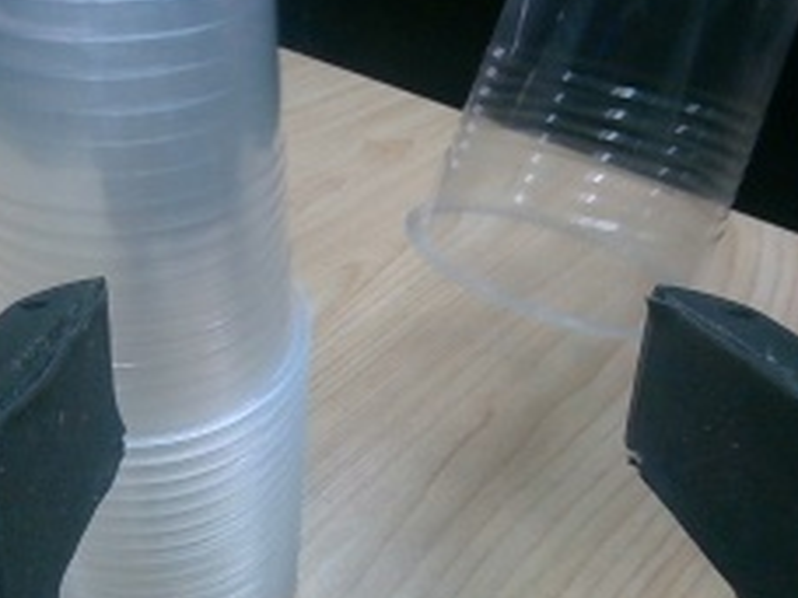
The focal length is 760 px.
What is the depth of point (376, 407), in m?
0.274
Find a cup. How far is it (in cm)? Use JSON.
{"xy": [568, 218], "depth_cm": 14.3}
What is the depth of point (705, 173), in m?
0.142
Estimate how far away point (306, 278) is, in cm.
33.6
